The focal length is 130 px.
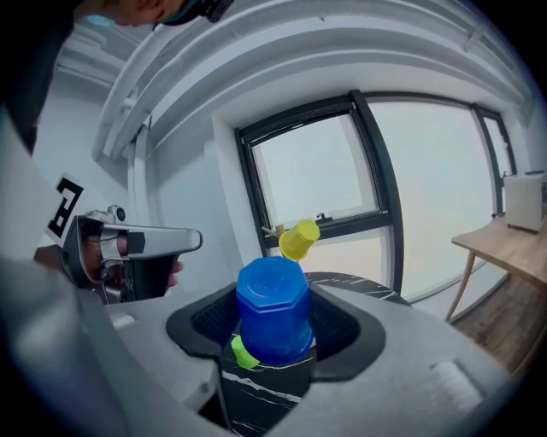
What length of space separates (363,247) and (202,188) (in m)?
1.135

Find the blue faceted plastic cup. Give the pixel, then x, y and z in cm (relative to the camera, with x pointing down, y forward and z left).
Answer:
(274, 311), at (5.5, 6.6, 0.0)

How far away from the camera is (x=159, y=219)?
0.908 m

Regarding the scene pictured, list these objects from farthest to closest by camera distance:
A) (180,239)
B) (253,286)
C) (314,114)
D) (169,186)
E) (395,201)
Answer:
(169,186), (314,114), (395,201), (180,239), (253,286)

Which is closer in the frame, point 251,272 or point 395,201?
point 251,272

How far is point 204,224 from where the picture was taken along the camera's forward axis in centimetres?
72.5

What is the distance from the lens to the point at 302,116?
737 millimetres

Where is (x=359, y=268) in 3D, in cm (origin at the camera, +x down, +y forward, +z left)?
(36.8, 82.0, -62.0)

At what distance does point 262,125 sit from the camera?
0.840 metres

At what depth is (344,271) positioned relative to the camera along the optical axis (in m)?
0.854

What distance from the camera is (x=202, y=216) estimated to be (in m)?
0.725

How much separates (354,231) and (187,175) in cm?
115.4

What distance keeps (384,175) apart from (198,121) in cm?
123.4

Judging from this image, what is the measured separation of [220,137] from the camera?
27.20 inches

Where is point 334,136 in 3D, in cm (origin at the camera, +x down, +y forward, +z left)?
(-57.5, 76.8, -41.4)

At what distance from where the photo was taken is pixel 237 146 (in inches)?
34.25

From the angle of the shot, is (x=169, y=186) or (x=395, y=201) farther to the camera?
(x=169, y=186)

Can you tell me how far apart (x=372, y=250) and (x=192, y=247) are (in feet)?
3.395
